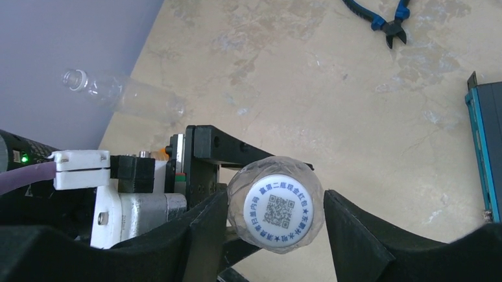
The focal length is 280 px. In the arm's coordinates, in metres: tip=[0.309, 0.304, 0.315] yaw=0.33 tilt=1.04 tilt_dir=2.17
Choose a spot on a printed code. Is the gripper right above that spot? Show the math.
Printed code: pixel (277, 216)
Going straight down, the gripper lands at: (275, 199)
Error right in the picture ≈ 0.014 m
Error up in the picture ≈ -0.007 m
Picture right, in the arm's axes = (cos(yaw), sin(yaw)) = (cos(0.33), sin(0.33)) = (0.946, 0.324)
Picture up, in the arm's axes = (-sin(yaw), cos(yaw)) = (-0.324, 0.946)
Move = error right * picture right + error up * picture up = 0.014 * (0.946, 0.324) + (-0.007) * (-0.324, 0.946) = (0.016, -0.002) m
Goal = tip + move = (0.309, 0.304) + (0.016, -0.002) = (0.325, 0.302) m
Length of the move = sqrt(0.016^2 + (-0.002)^2) = 0.016 m
Lined up (within 0.02 m)? 0.016 < 0.02, so yes
